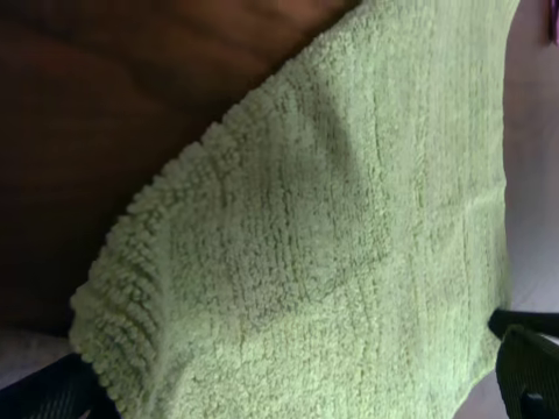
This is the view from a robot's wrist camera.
Distance from the claw tips to the cloth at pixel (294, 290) is estimated at 1.5 inches.
